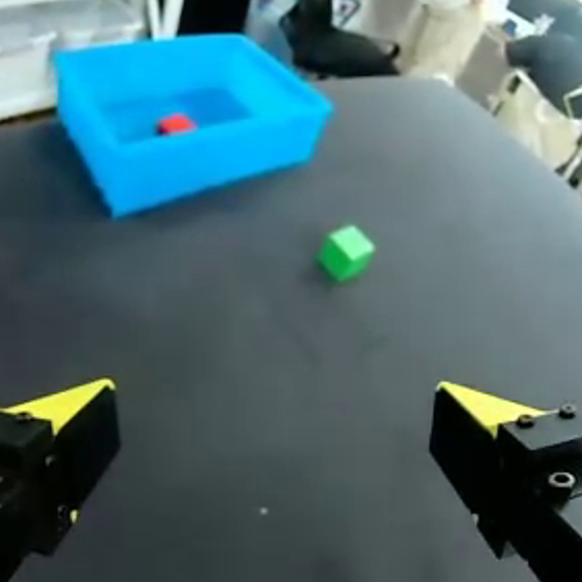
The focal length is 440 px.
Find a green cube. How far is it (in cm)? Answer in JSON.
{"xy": [345, 254], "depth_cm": 34.6}
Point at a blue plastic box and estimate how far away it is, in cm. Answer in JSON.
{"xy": [102, 79], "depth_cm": 40.2}
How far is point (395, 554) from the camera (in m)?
0.211
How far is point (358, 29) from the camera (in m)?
2.483
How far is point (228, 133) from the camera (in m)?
0.344
